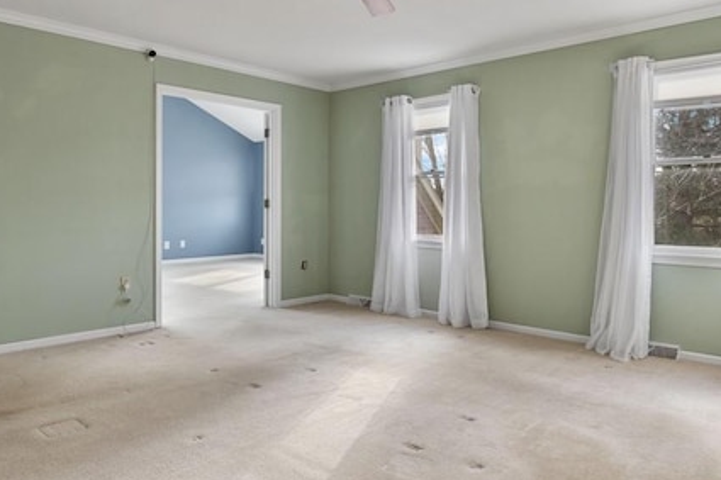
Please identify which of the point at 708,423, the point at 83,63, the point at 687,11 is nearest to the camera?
the point at 708,423

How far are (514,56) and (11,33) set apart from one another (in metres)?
4.01

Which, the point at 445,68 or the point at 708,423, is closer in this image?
the point at 708,423

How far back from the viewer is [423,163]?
5.84 m

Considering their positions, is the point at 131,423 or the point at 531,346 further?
the point at 531,346

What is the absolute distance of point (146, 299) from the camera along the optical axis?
5.11m

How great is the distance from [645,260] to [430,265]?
2197mm

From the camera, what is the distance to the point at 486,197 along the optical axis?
514 centimetres

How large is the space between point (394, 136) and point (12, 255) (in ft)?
11.4

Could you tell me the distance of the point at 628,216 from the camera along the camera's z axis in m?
4.10

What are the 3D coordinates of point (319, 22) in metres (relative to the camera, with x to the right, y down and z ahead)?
(-0.31, -1.68, 4.33)

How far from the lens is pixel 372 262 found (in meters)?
6.25

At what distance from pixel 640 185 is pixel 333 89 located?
12.3ft

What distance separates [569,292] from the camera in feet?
15.2

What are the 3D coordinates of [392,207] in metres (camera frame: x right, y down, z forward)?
(0.34, -0.33, 5.76)

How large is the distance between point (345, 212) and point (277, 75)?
5.55ft

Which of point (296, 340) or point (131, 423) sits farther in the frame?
point (296, 340)

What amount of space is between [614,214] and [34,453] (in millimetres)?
3899

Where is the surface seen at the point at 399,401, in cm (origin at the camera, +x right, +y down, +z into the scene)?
(23, 92, 324)

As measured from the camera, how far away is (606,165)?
436 cm

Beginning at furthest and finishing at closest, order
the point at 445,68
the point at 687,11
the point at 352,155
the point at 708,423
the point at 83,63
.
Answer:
the point at 352,155, the point at 445,68, the point at 83,63, the point at 687,11, the point at 708,423

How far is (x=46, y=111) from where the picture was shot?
176 inches

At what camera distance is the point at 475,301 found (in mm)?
5092
